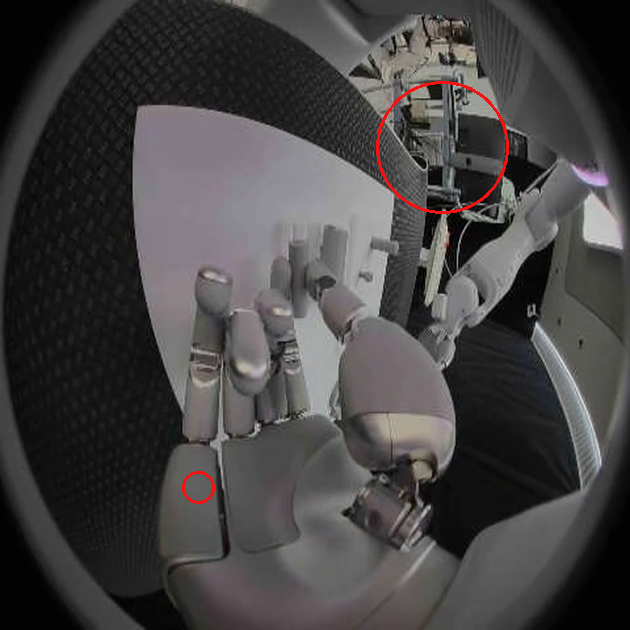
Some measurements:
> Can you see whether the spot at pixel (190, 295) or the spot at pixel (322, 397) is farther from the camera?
The spot at pixel (322, 397).
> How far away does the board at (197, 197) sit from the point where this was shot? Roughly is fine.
9 centimetres.
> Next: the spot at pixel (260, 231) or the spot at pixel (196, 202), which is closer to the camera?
The spot at pixel (196, 202).
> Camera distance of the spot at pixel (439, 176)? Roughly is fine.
134 centimetres.
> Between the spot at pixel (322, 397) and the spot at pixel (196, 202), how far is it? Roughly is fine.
28 centimetres.
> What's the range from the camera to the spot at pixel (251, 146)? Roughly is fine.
11 centimetres.
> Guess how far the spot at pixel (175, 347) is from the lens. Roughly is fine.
11 centimetres.
